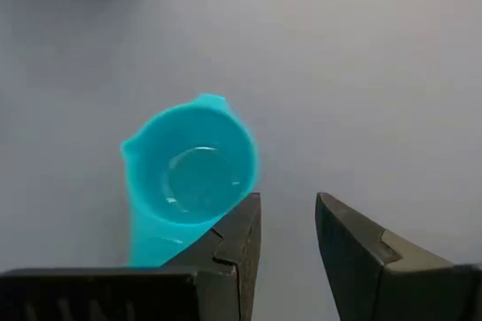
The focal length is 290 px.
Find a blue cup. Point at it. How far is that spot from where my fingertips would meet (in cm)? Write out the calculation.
Where the fingertips would meet: at (294, 207), depth: about 10.9 cm
Blue cup: at (190, 155), depth: about 19.2 cm
Forward = object depth - fingertip depth = 19.2 - 10.9 = 8.3 cm
Right of the fingertips: about -6.0 cm
Down from the fingertips: about -2.0 cm
Straight-line distance = sqrt(forward^2 + right^2 + down^2) = sqrt(8.3^2 + (-6.0)^2 + (-2.0)^2) = 10.4 cm
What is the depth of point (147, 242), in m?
0.147
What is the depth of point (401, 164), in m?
0.206
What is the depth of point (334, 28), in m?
0.239
